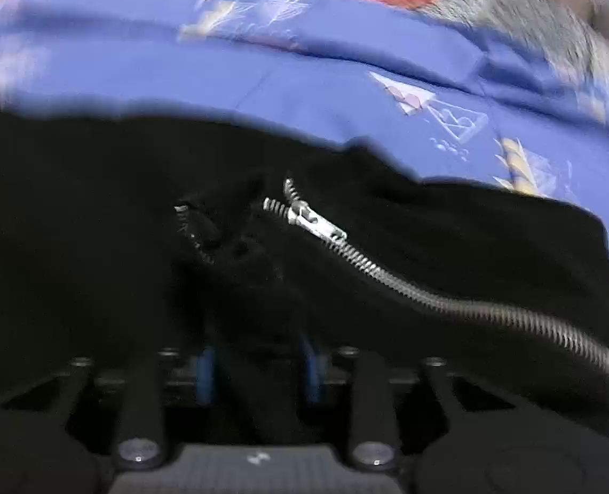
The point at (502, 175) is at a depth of 30.6 cm.
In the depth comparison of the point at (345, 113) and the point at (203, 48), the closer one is the point at (345, 113).
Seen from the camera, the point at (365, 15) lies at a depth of 48.2 cm.
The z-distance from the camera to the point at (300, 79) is 40.5 cm.
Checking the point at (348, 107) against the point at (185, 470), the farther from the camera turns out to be the point at (348, 107).
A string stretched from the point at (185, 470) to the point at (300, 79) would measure 41.3 cm.
